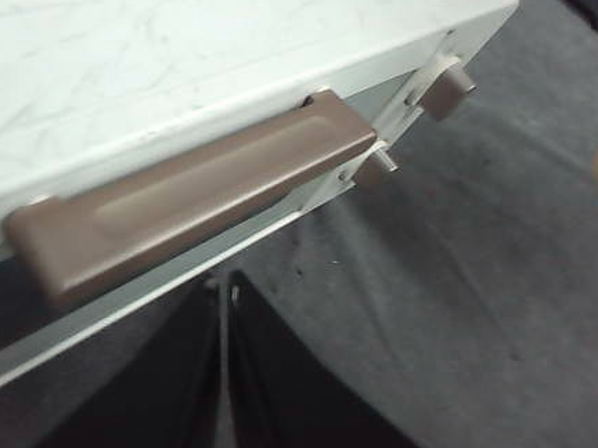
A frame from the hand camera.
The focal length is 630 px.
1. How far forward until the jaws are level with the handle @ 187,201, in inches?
2.2 inches.
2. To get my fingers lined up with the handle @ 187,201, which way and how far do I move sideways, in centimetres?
1.1 centimetres to the left, approximately.
